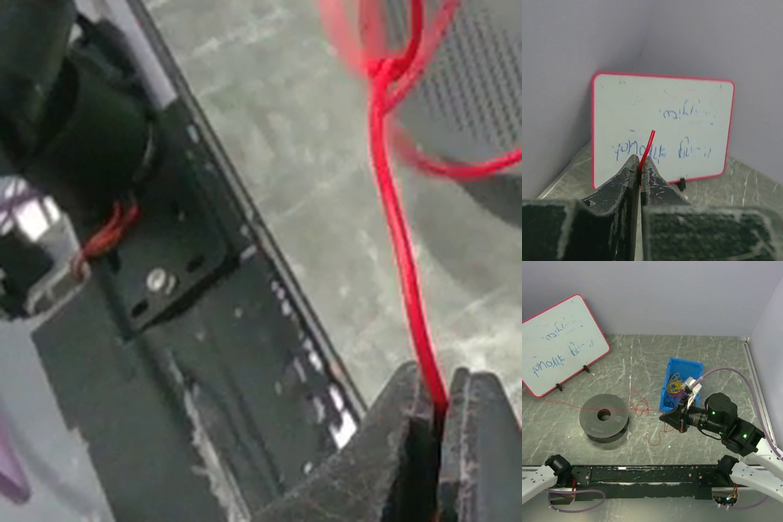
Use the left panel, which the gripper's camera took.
### Which is the more distant of point 400,432 and point 207,356?
point 207,356

### How far is point 378,363 from where the picture was taken, in inches?
18.0

### Could you estimate how far point 1,270 is from the camera, in inches?
23.7

### Depth to point 452,211, please. I need it in inches.
18.3

### What's the distance to point 322,410 from the camera position, in inches?
18.2

### Can you tell how far point 25,87 is from the camera, in inches?
18.5

### Q: distance between point 322,410 and point 378,363, in inches?
1.3

